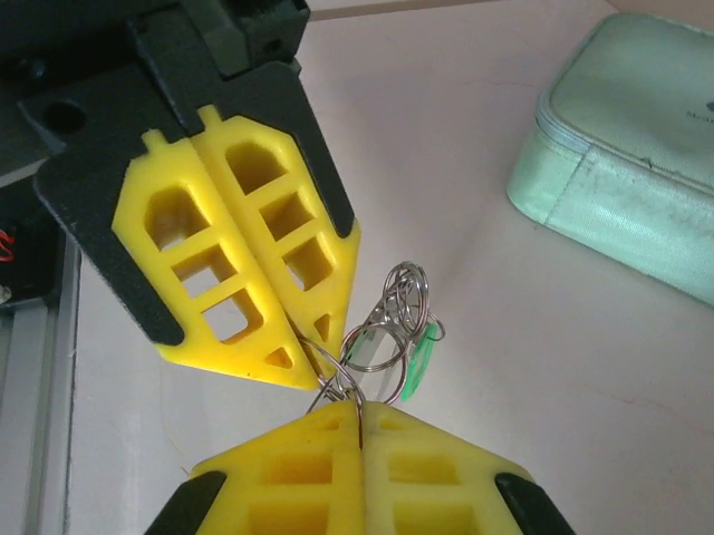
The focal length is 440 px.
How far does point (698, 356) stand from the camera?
12.15 inches

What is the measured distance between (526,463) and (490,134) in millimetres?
315

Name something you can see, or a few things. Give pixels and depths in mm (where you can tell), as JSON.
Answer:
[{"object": "mint-green square pouch", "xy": [625, 168], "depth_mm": 301}, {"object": "green-headed key", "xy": [421, 359]}]

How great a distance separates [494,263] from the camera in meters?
0.351

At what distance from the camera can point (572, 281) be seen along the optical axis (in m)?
0.343

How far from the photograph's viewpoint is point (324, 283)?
99 mm

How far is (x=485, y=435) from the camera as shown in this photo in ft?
0.895

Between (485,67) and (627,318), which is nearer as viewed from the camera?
(627,318)

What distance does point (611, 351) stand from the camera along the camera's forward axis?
0.309 m

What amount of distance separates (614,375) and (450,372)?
4.48 inches

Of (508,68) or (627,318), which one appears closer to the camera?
(627,318)

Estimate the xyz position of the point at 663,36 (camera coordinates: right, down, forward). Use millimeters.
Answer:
(276, -207, 389)

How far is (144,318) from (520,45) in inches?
23.99

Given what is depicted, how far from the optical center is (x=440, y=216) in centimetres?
37.8

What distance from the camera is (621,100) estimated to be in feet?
1.101

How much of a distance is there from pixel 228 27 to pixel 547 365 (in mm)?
292

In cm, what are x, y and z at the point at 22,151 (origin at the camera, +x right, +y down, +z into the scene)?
(-6.6, -2.3, 8.7)

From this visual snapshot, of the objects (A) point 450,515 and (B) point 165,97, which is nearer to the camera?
(A) point 450,515
